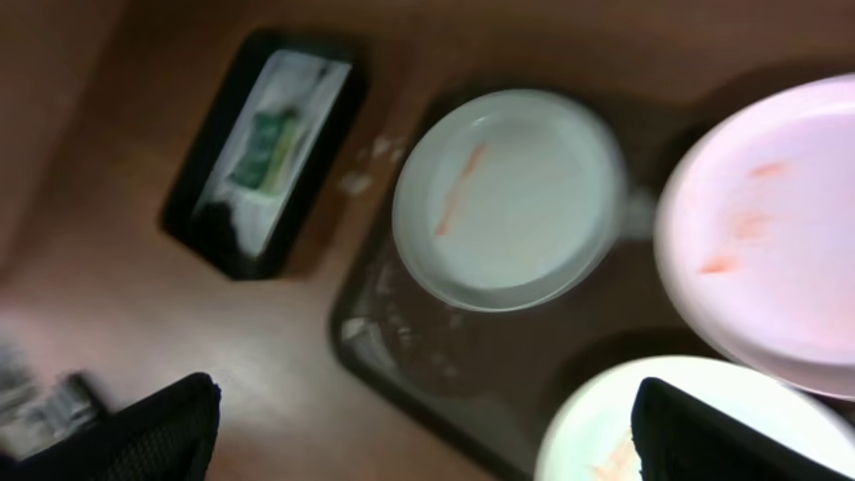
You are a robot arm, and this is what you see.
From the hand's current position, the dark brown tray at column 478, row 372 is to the right.
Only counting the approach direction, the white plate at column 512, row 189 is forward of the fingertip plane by 28 centimeters.
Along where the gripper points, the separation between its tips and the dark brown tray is 20 centimeters.
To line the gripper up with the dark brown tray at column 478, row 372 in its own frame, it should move 4 centimeters right and 17 centimeters down.
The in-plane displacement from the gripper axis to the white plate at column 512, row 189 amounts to 7 centimeters right and 4 centimeters down.
